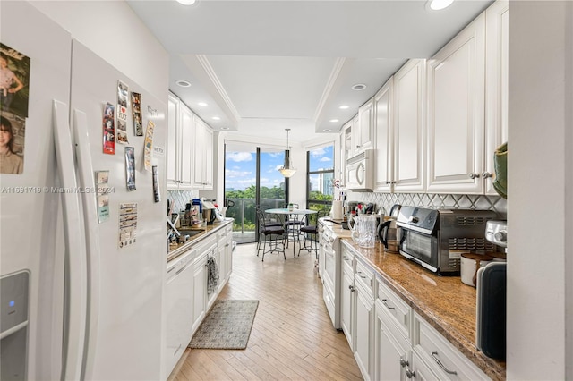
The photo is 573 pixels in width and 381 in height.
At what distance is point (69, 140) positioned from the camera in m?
0.63

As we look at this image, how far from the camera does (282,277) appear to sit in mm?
3949

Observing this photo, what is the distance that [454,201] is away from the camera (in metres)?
1.76

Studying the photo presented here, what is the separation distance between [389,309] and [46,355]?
4.51 feet

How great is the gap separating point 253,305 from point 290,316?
498mm

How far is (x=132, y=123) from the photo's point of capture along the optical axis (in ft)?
3.30

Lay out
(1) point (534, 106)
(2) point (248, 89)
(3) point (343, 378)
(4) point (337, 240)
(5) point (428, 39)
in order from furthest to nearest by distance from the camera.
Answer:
1. (2) point (248, 89)
2. (4) point (337, 240)
3. (3) point (343, 378)
4. (5) point (428, 39)
5. (1) point (534, 106)

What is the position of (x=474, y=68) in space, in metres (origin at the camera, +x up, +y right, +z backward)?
(0.62, 0.96, -1.25)

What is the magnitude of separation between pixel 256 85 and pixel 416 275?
2746mm

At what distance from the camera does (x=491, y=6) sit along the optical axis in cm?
120

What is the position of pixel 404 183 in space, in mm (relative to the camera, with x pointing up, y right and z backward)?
(53, 922, -1919)

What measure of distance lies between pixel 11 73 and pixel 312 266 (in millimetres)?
4475

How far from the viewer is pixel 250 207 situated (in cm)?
616

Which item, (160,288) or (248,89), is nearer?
(160,288)

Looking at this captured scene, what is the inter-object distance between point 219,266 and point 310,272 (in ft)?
5.62

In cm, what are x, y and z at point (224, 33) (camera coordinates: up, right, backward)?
(97, -38, -152)

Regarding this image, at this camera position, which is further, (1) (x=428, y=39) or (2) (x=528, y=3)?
(1) (x=428, y=39)

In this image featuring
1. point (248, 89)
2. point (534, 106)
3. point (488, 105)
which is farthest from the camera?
point (248, 89)

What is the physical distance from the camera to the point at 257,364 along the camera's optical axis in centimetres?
201

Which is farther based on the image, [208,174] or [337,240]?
[208,174]

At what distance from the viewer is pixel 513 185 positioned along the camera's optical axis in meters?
0.62

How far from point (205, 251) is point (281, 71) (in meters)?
2.12

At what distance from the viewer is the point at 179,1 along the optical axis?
1257 mm
